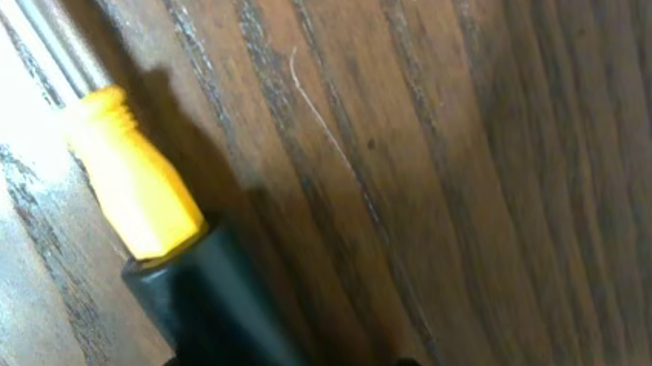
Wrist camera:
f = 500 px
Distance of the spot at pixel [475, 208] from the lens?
In this image, the depth of the spot at pixel [475, 208] is roughly 3.5 inches.

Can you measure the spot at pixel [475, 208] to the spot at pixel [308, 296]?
A straight line from the spot at pixel [475, 208] to the spot at pixel [308, 296] would be 1.3 inches long.

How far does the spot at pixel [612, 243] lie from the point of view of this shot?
The spot at pixel [612, 243] is at a depth of 3.7 inches.

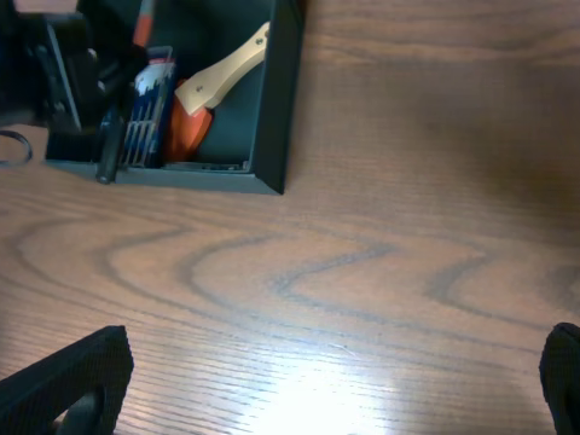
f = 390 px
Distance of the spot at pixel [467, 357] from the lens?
In this image, the depth of the spot at pixel [467, 357] is roughly 12.2 inches.

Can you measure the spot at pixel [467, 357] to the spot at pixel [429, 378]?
A straight line from the spot at pixel [467, 357] to the spot at pixel [429, 378] would be 1.4 inches long.

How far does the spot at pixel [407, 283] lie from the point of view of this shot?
The spot at pixel [407, 283] is at a depth of 13.0 inches.

